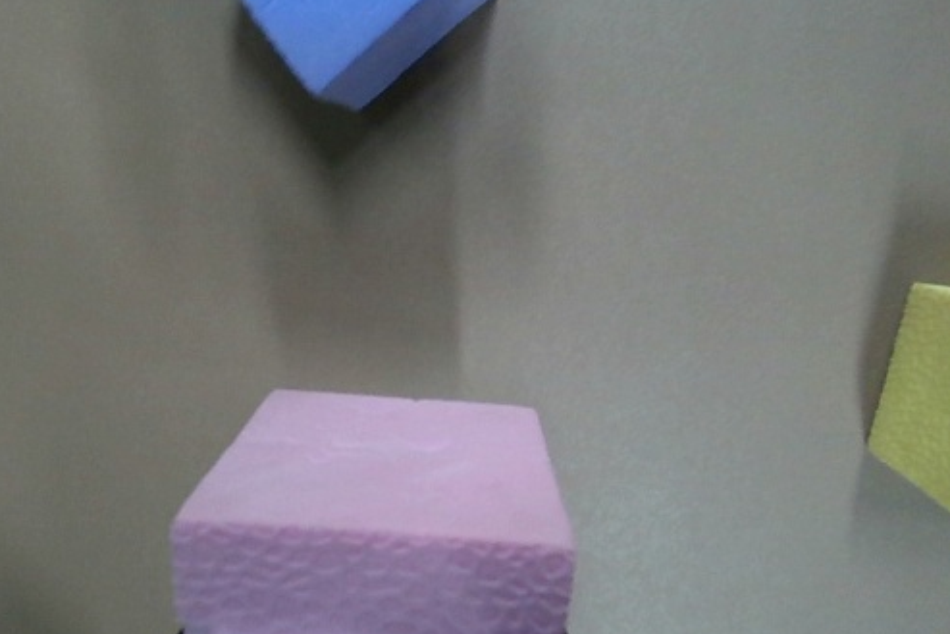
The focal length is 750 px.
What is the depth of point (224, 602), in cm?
10.9
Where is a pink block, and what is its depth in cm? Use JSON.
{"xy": [374, 548], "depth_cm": 10.6}
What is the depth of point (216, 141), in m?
0.253
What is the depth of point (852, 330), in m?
0.250
